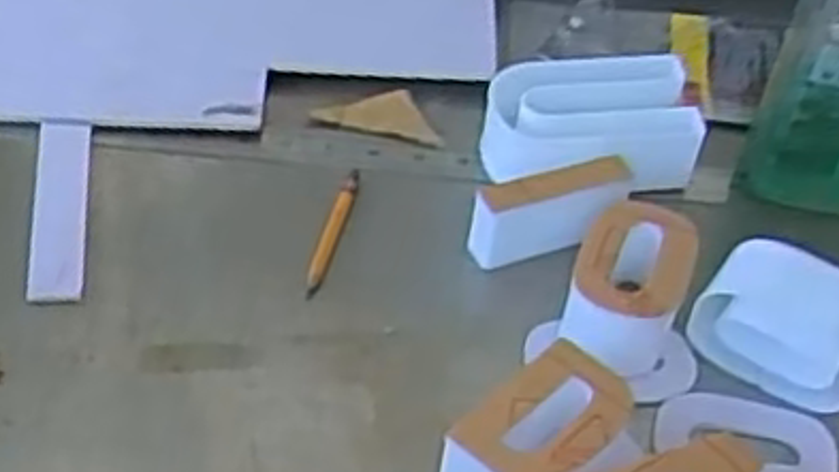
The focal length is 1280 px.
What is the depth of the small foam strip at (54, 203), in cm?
69.3
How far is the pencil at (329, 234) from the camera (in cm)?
69.0
